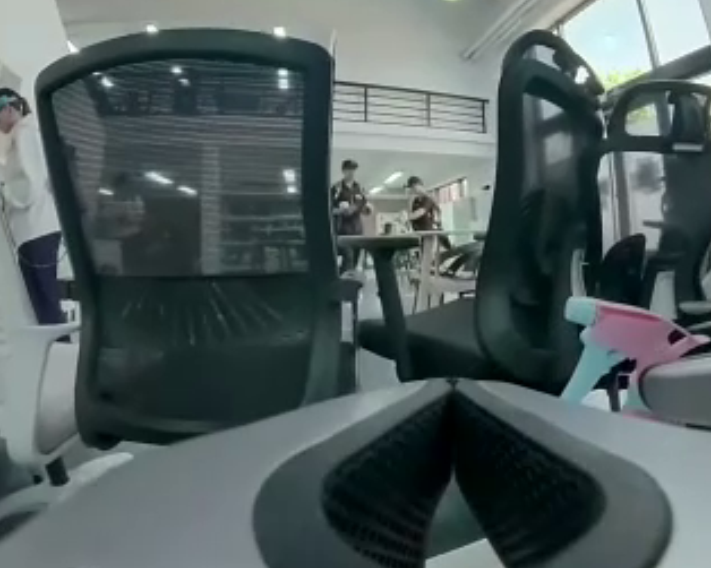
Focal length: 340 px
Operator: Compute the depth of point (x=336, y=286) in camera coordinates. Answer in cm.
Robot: 55.0 cm
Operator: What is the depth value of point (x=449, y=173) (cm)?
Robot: 502.7 cm
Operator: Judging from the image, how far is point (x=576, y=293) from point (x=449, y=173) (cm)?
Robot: 483.9 cm
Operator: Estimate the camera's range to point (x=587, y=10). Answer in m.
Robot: 2.848 m
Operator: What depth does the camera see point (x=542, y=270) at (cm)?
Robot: 63.8 cm
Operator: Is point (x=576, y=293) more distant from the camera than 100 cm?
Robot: No
